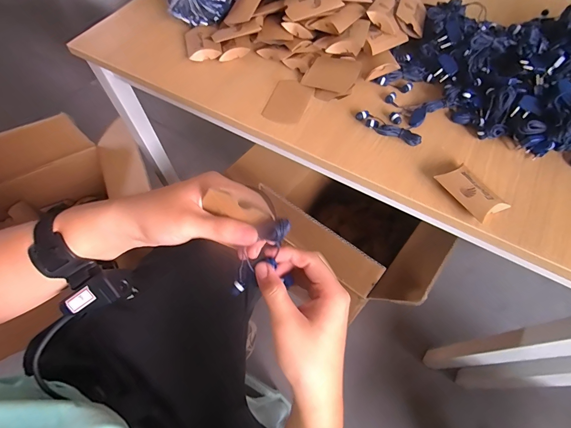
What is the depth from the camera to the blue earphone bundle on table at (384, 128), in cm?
43.6
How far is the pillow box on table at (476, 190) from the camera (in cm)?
38.5
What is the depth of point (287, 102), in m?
0.477
